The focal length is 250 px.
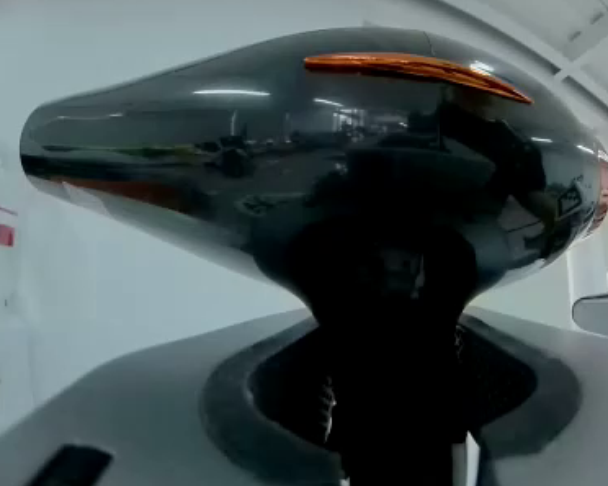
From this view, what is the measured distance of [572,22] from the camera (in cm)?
58.8

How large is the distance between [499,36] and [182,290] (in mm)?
2184

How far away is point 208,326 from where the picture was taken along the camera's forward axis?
704 mm

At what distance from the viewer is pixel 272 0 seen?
830 millimetres

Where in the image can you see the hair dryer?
[319,162]

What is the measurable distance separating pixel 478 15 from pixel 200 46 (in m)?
1.553

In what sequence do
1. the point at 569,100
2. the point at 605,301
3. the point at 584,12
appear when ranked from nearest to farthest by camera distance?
the point at 605,301
the point at 584,12
the point at 569,100

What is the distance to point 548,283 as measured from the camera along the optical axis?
99.2 centimetres

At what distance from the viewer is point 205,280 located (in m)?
0.716

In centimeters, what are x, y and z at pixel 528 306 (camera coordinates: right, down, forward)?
(113.3, 41.5, 96.9)

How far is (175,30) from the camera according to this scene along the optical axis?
0.780 meters

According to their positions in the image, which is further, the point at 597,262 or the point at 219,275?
the point at 597,262

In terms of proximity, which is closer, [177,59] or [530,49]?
[177,59]

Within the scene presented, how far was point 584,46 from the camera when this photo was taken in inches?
25.53

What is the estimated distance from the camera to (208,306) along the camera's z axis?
710mm

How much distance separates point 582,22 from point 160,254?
2.799 metres

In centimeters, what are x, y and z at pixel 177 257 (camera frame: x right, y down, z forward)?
(-35.5, 4.9, 71.5)

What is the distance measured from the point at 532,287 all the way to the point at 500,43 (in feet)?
5.432
